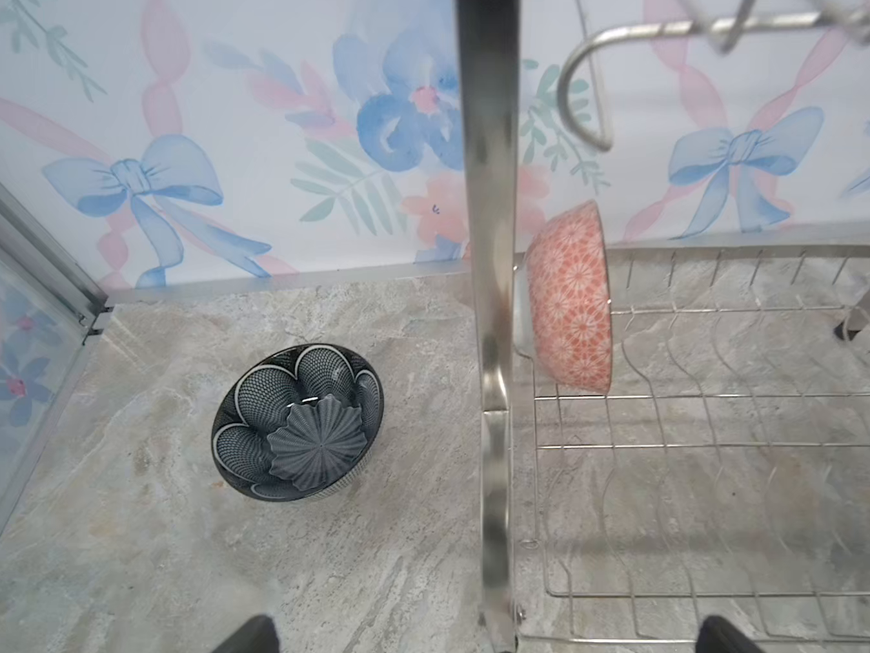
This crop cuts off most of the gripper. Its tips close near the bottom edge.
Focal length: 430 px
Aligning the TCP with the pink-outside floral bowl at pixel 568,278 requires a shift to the right.
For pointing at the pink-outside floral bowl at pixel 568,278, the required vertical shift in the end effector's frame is up.
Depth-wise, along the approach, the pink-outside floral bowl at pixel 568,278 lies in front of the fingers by 7.0 inches.
